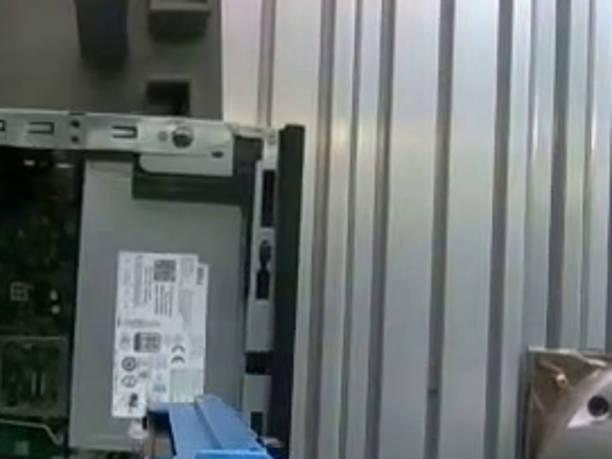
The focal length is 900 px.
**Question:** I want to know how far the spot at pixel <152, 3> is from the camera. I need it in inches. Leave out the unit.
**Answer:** 21.6

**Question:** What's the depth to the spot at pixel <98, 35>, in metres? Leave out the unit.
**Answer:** 0.531

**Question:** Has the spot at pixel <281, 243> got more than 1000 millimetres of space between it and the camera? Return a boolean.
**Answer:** false

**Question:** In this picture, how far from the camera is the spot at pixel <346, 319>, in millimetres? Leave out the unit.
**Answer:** 596

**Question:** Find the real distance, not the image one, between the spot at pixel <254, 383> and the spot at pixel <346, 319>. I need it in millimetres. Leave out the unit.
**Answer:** 192

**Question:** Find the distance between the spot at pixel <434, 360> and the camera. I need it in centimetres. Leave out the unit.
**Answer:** 60.5

